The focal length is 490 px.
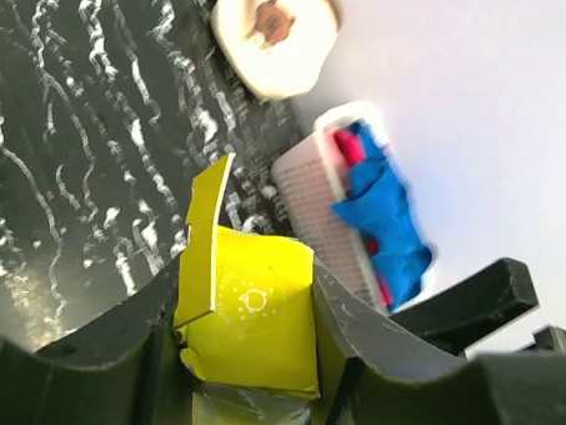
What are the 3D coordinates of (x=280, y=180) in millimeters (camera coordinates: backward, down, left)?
(-714, -47, 4)

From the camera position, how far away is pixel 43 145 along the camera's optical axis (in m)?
0.41

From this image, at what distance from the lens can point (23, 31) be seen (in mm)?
415

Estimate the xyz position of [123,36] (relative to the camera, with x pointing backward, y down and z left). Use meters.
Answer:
(-0.520, -0.193, 0.176)

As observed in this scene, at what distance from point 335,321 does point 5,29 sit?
43.6 cm

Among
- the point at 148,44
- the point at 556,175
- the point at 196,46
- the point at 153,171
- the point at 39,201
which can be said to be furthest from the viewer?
the point at 556,175

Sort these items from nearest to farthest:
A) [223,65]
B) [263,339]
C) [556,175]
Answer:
1. [263,339]
2. [223,65]
3. [556,175]

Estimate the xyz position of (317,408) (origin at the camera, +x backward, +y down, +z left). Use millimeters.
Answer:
(-100, 40, -7)

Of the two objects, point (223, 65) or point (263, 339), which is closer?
point (263, 339)

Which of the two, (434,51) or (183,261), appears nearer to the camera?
(183,261)

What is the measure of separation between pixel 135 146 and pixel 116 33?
0.428 feet

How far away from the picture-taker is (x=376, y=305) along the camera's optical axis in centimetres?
66.9

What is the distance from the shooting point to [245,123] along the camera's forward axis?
687 mm

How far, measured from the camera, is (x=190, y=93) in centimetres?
59.8

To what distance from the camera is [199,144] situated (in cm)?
58.7

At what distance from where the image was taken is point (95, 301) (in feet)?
1.36

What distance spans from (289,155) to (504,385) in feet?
2.15

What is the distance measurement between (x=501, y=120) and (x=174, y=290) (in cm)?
76.6

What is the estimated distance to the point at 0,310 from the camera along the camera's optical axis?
13.65 inches

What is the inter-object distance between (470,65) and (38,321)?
0.69 m

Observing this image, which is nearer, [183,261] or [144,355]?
[144,355]

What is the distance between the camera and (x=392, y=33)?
791 millimetres

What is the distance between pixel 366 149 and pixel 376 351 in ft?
2.26
